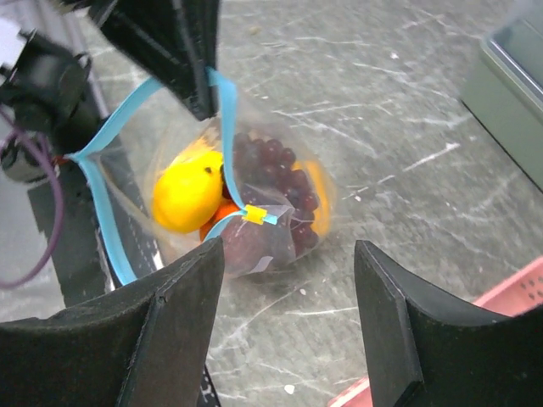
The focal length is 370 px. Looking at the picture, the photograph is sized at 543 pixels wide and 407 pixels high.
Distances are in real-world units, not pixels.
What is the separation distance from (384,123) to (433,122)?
74mm

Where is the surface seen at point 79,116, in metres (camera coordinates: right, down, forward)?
(-0.237, -0.108, 0.475)

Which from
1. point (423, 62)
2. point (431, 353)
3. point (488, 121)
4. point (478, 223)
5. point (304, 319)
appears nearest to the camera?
point (431, 353)

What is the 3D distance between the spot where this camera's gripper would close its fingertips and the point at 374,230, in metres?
0.341

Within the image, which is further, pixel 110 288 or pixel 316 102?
pixel 316 102

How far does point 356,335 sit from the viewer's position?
41.9 cm

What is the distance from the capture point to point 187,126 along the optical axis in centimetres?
52.9

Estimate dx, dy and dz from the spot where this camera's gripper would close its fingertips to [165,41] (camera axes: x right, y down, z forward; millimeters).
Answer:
(-70, -115, 75)

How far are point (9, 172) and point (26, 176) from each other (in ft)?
0.064

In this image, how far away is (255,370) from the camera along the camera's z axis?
1.348ft

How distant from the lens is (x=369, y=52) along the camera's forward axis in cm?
57.5

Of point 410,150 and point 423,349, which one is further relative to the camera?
point 410,150

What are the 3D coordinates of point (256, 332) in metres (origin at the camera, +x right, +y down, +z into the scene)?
(-0.016, 0.148, 0.426)

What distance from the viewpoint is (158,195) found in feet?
1.194

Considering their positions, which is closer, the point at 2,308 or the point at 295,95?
the point at 2,308

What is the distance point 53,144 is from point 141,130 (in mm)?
108

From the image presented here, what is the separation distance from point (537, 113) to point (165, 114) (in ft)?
1.600

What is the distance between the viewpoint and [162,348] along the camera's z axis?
87 mm

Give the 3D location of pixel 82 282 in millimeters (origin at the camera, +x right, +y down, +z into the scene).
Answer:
(-221, 93, 451)

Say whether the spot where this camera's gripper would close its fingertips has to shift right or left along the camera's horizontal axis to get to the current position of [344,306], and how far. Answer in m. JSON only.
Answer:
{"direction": "right", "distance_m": 0.080}

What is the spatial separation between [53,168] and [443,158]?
52.4 cm

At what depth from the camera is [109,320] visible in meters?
0.069

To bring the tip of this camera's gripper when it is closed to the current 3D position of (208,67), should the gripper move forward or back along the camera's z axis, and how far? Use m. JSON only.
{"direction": "forward", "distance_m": 0.083}

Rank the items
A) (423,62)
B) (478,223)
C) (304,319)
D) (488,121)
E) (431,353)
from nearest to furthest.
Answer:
(431,353) → (304,319) → (478,223) → (488,121) → (423,62)

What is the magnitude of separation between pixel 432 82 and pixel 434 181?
0.171 m

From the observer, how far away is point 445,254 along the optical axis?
450 mm

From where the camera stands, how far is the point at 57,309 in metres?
0.443
